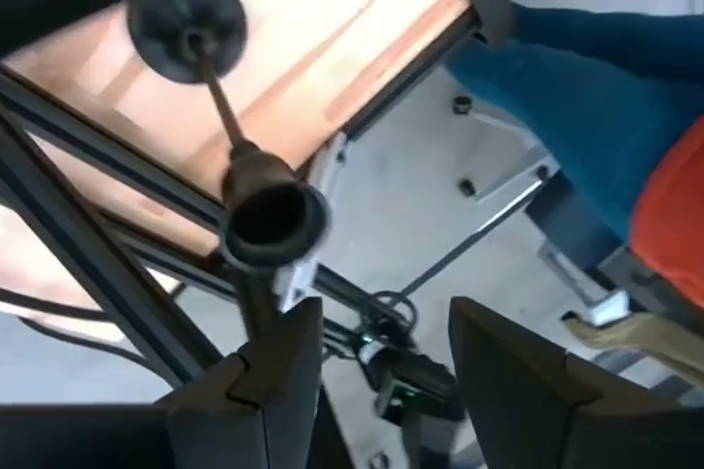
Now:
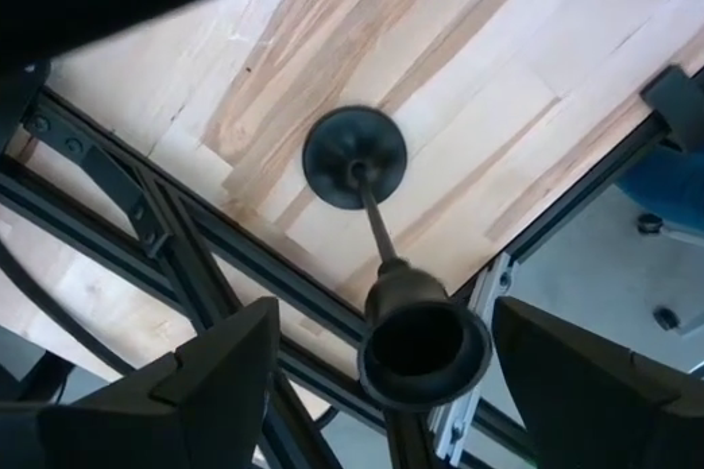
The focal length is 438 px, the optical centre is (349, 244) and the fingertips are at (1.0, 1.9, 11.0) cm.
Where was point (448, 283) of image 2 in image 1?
[290, 162]
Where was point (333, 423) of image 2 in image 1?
[185, 296]
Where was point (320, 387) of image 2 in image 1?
[169, 267]
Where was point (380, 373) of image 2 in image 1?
[239, 246]
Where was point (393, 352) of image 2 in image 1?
[249, 227]
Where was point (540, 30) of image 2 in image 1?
out of view
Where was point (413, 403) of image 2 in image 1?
[266, 267]
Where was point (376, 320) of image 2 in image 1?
[233, 200]
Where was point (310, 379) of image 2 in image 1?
[159, 260]
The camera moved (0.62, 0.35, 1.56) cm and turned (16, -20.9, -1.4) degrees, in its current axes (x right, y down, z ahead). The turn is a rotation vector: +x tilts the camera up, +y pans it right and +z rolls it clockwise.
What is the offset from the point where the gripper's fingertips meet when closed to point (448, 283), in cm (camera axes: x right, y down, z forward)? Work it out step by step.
Same point in image 1: (290, 162)
Lens distortion: small
With the camera's turn undone = (290, 162) rotated by (-16, 20.9, 1.4) degrees = (453, 287)
Parallax in x = 453 − 448 = 5 px, too small to triangulate
Estimated depth ≈ 29.3 cm
Right of the camera = (x − centre x) × depth ÷ focal length = (448 − 349) × 29.3 ÷ 438 = 6.6 cm
Down from the camera = (y − centre y) × depth ÷ focal length = (283 − 244) × 29.3 ÷ 438 = 2.6 cm
From the fingertips = (right, down, depth) − fingertips = (6.6, 2.6, 29.3) − (1.0, 1.9, 11.0) = (5.6, 0.7, 18.3) cm
Is that point where the fingertips would close? no
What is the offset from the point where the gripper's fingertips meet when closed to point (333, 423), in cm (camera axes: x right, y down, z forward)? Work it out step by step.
Same point in image 1: (185, 296)
Lens distortion: small, but the parallax is too slight for a reliable depth
Estimated depth ≈ 30.2 cm
Right of the camera ≈ -1.1 cm
Down from the camera ≈ 12.5 cm
From the fingertips = (right, down, depth) − fingertips = (-1.1, 12.5, 30.2) − (1.0, 1.9, 11.0) = (-2.1, 10.6, 19.2) cm
Is that point where the fingertips would close? no
